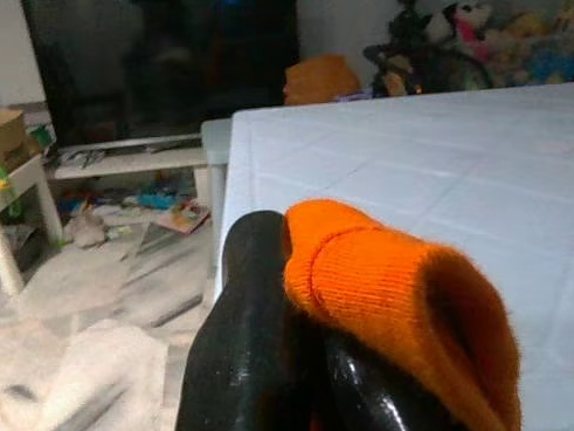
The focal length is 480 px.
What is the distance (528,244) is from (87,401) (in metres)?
1.184

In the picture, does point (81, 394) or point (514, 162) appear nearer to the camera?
point (514, 162)

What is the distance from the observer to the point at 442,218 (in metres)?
0.424

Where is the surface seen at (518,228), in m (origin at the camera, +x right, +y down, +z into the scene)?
(0.192, 0.011, 0.400)

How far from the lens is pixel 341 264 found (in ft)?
0.198

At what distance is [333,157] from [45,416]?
1.050 m

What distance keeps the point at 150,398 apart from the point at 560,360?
1.131 meters

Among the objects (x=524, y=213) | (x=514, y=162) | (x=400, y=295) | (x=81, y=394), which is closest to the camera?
(x=400, y=295)

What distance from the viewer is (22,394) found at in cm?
123.9

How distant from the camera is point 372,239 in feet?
0.203

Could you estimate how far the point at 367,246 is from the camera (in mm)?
61

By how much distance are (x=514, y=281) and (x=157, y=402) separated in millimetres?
1071

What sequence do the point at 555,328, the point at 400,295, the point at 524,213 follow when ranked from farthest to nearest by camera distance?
the point at 524,213 → the point at 555,328 → the point at 400,295

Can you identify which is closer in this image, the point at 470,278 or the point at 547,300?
the point at 470,278

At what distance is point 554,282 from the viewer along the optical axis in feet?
1.082

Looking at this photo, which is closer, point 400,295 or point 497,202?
point 400,295

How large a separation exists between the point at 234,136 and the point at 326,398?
0.712 meters

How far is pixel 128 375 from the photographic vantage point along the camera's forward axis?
1.279 metres

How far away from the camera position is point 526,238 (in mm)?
385

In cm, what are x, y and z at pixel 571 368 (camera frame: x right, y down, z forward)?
(15.2, 8.2, 25.8)

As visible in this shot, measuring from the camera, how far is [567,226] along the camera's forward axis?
0.398m

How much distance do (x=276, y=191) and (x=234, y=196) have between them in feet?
0.150

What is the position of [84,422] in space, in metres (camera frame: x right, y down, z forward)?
(-0.501, 0.512, 1.140)
